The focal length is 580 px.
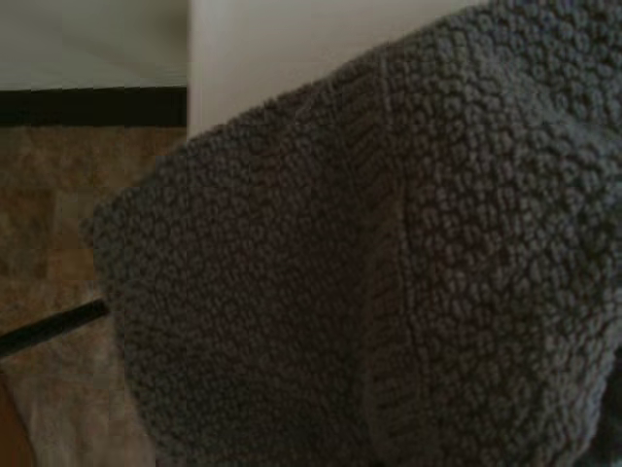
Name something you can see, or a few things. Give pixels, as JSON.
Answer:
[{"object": "knitted towel", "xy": [390, 272]}]

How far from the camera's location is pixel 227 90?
0.769 ft

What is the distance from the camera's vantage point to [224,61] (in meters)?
0.236
